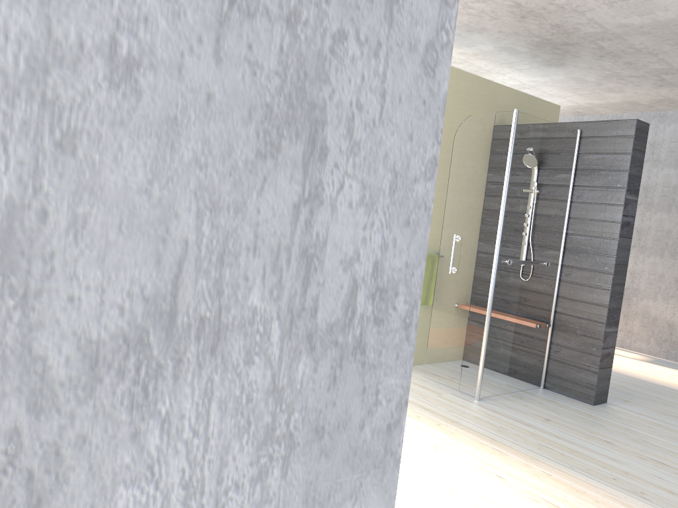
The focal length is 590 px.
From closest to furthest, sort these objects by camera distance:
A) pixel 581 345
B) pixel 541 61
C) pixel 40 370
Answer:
pixel 40 370 → pixel 581 345 → pixel 541 61

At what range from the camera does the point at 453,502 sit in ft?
8.70

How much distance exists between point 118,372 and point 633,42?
16.9 feet

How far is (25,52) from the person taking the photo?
173 mm

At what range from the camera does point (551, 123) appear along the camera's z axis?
4.32 m

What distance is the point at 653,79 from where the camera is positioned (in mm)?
5428

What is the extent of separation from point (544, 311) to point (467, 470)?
1963 millimetres

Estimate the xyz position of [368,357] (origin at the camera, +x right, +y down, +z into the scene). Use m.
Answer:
(0.01, 0.05, 0.28)

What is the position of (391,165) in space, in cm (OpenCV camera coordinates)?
(2, -4, 27)

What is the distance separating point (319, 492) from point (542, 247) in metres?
4.47

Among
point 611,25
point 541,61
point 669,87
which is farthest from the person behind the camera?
point 669,87

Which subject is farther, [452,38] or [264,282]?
[452,38]

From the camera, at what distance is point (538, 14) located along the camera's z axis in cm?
412

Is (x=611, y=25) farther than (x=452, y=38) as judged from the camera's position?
Yes

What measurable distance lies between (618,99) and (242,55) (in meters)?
7.04

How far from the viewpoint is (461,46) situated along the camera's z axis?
5.09 metres

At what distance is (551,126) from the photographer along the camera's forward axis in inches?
170

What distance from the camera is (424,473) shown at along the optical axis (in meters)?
2.91

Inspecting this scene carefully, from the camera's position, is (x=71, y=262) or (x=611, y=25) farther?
(x=611, y=25)

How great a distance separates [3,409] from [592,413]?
15.2ft

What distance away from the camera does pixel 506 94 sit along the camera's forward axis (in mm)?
5287

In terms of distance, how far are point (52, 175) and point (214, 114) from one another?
6 cm

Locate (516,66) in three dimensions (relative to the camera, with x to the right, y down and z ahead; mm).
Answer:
(1668, -1761, 5510)
